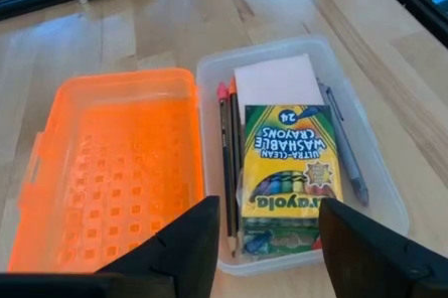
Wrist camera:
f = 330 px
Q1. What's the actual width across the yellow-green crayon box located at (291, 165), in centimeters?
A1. 7.0 cm

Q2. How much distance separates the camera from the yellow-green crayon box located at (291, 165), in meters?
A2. 0.241 m

